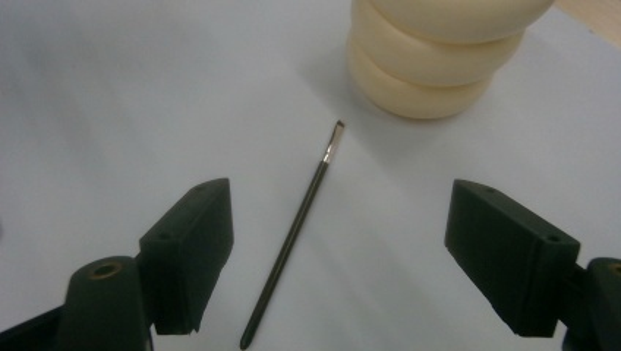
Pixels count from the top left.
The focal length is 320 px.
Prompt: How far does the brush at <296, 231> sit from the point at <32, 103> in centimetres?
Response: 21.2 centimeters

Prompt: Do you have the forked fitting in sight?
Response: no

